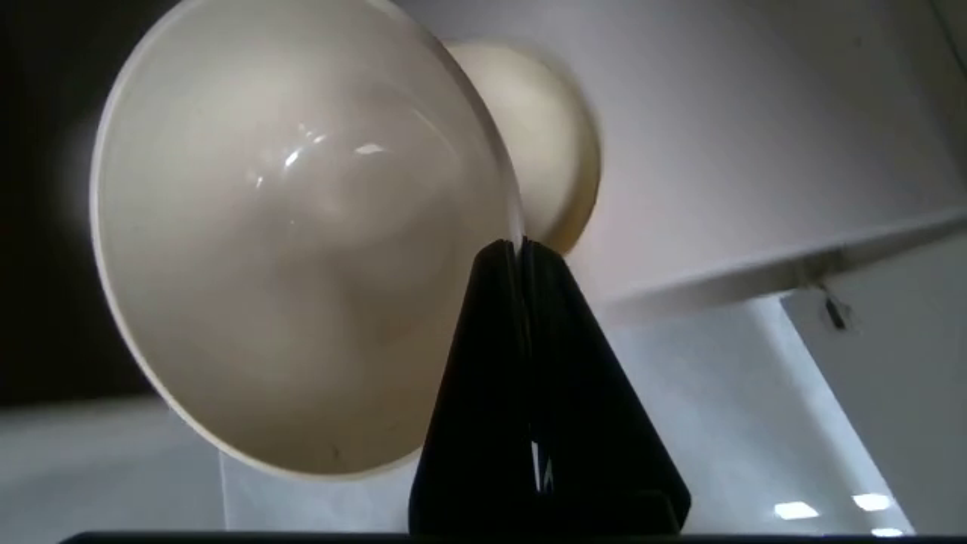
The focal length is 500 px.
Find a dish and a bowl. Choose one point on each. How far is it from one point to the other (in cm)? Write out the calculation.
Dish: pixel (538, 129), depth ~ 24.8 cm
Bowl: pixel (287, 259), depth ~ 18.8 cm
Difference in the image plane ~ 12.2 cm
Depth difference = 24.8 - 18.8 = 6.0 cm
Distance = sqrt(difference in the image plane**2 + depth difference**2) = sqrt(12.2**2 + 6.0**2) = 13.6 cm
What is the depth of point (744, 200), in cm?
21.6
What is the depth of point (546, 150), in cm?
24.6
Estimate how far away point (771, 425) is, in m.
0.595
